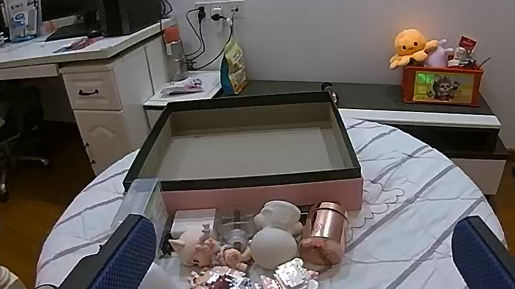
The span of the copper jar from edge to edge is 0.042 meters.
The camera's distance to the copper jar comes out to 0.325 meters.
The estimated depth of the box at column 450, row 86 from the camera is 1.341 meters.
